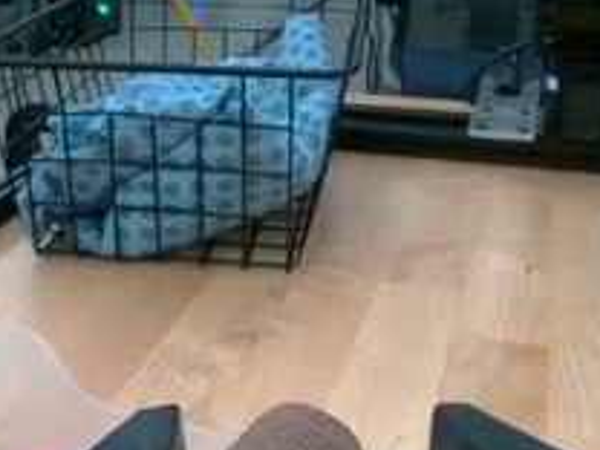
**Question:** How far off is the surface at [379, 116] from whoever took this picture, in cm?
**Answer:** Around 80.0 cm

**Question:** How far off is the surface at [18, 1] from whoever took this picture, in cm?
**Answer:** Around 461.3 cm

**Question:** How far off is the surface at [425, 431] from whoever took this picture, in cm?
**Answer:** Around 40.6 cm

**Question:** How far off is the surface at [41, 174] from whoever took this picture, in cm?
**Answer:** Around 54.1 cm

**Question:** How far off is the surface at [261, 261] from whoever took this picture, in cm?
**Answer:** Around 56.2 cm

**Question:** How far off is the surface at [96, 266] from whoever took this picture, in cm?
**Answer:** Around 54.9 cm

